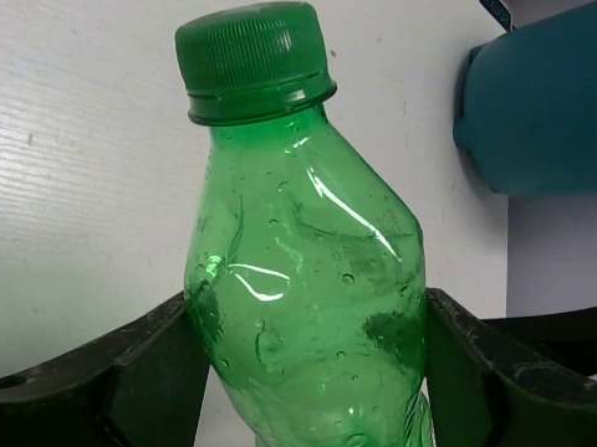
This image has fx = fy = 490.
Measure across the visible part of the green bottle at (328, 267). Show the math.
Physical span ≈ 5.9 cm
Opposite edges: (186, 275), (423, 263)
Apparent span = √((423 - 186)² + (275 - 263)²) = 237 px
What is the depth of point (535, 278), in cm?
71.8
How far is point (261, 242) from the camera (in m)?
0.109
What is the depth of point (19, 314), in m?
0.236
